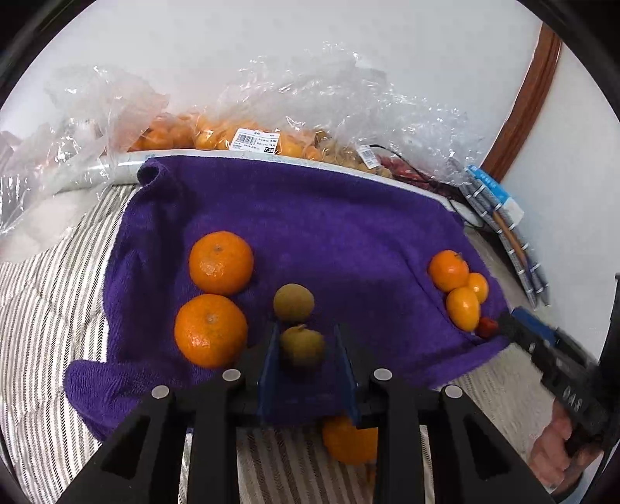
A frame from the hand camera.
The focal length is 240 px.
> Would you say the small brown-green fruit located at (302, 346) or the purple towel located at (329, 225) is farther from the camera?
the purple towel
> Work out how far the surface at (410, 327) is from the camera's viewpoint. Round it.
approx. 0.18m
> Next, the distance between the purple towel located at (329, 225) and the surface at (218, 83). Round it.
approx. 0.27m
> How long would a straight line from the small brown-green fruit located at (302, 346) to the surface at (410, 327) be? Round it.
approx. 0.11m
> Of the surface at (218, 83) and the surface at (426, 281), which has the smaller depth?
the surface at (426, 281)
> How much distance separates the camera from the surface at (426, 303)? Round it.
approx. 0.20m
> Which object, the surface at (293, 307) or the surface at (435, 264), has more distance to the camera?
the surface at (435, 264)
